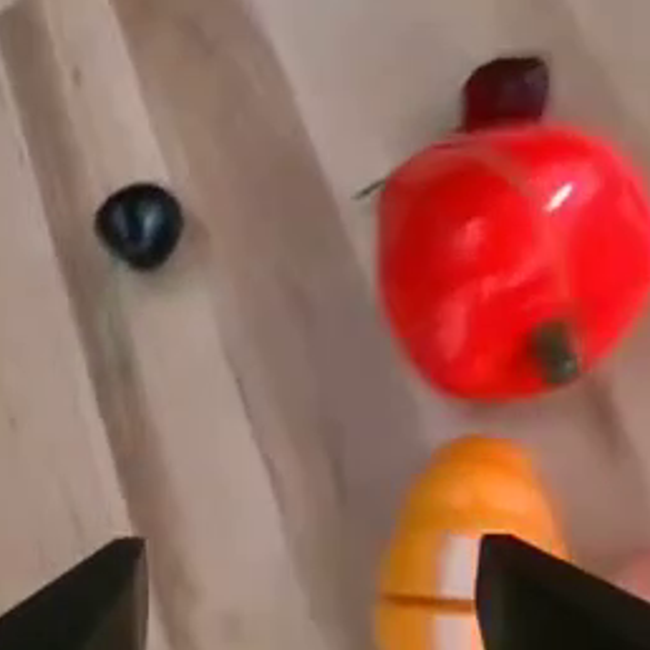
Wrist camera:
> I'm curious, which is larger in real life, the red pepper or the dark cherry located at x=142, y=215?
the red pepper
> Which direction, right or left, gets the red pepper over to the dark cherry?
left
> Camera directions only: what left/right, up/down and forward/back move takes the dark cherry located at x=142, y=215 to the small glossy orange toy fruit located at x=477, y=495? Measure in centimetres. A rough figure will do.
right 8 centimetres, then down 7 centimetres, then back 5 centimetres
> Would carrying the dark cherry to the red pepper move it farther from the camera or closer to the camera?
closer
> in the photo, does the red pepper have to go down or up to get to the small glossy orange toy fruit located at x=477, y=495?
down
